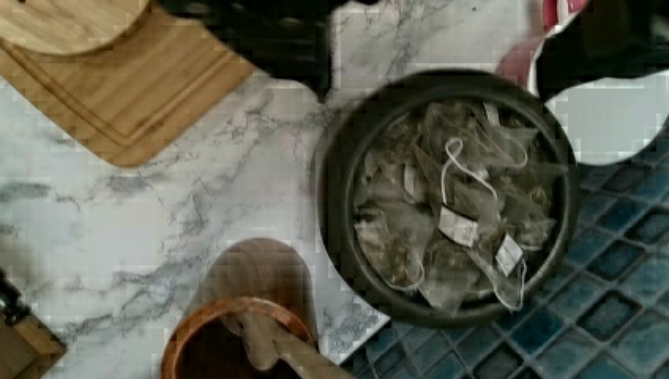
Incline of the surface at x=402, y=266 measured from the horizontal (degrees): 14
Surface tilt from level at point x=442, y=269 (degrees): 6
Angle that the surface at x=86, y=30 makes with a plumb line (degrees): 88
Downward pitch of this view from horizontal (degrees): 81
